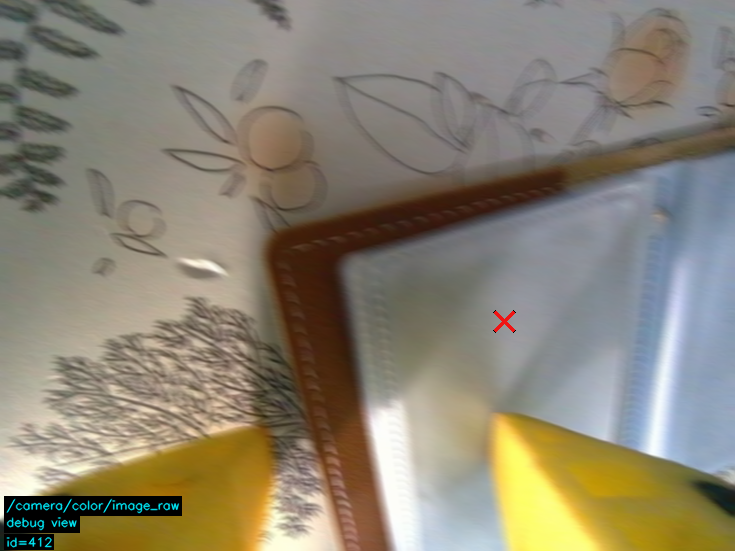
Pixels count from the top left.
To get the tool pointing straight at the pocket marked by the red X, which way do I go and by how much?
Correction is 2.3 centimetres right and 2.8 centimetres up.
